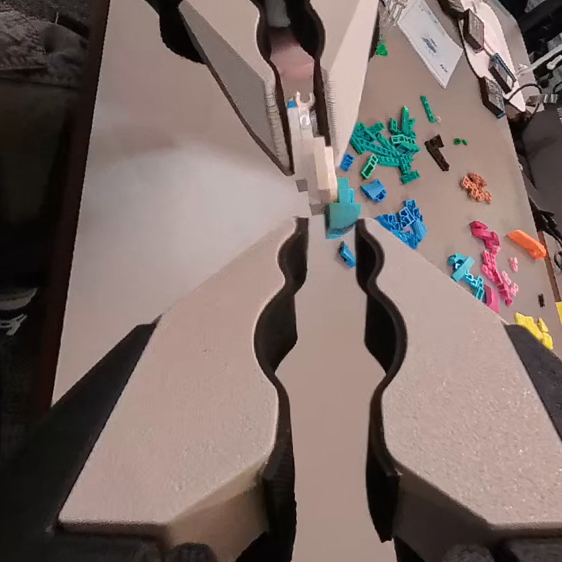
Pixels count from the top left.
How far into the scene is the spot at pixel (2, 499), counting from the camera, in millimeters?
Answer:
It's 72 millimeters away.
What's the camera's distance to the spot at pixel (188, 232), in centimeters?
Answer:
It's about 32.4 centimeters away.
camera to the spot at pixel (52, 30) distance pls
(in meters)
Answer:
0.422 meters.
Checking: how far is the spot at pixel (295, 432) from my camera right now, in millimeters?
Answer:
The camera is 322 millimeters from the spot at pixel (295, 432).
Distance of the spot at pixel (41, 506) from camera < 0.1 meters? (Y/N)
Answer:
Y
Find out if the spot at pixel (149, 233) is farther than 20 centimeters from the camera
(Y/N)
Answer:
Y
